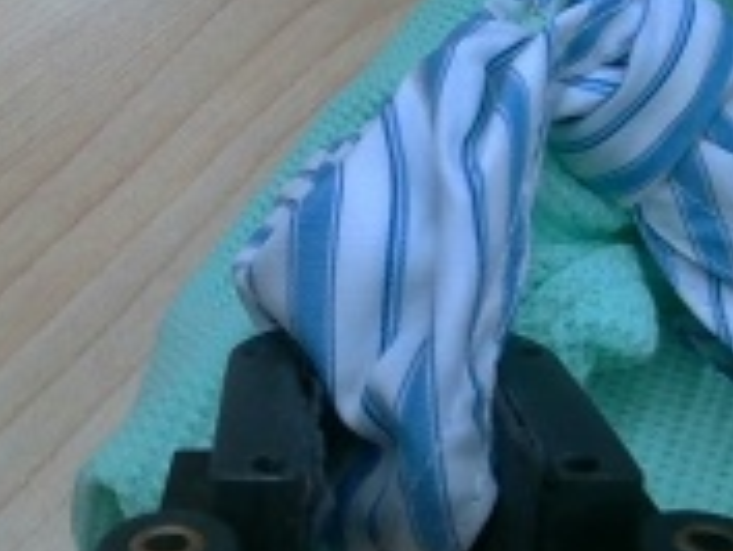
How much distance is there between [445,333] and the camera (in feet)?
0.258

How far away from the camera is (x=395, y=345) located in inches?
3.08

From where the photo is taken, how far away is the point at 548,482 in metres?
0.073

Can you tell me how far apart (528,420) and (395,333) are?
0.014 m

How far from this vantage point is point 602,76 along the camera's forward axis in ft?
0.311

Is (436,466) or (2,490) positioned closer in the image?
(436,466)

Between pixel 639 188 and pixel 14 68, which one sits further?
pixel 14 68

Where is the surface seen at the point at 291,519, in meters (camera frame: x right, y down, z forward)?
(-0.006, 0.020, 0.072)

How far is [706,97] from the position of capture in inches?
3.79

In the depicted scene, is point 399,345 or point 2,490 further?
point 2,490

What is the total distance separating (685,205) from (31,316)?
106mm

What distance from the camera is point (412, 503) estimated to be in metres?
0.080

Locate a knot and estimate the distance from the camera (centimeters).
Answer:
[631, 84], 9.5 centimeters

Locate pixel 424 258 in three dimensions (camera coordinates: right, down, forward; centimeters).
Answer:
(0.5, -0.1, 7.9)

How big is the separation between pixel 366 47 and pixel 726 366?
102 mm

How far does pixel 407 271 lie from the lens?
0.078 m

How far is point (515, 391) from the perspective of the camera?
0.273ft

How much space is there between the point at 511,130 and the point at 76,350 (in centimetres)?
9.4
